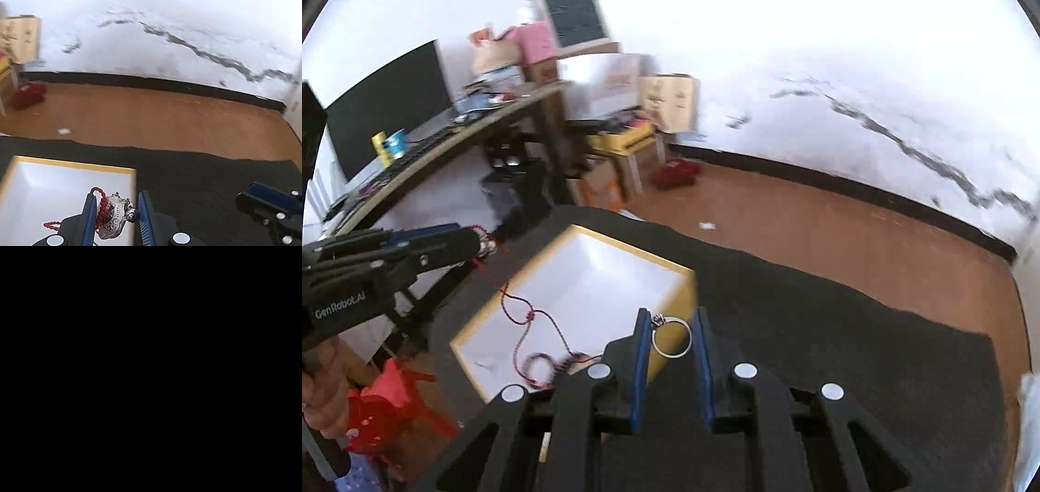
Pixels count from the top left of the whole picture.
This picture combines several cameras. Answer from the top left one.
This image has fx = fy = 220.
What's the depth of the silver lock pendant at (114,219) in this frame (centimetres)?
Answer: 11.8 centimetres
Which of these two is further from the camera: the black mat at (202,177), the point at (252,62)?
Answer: the point at (252,62)
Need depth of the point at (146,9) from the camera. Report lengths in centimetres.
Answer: 134.6 centimetres
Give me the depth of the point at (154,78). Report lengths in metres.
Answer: 1.667 metres
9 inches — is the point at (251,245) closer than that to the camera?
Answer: nope
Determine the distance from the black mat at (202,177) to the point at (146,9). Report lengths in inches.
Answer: 48.3 inches
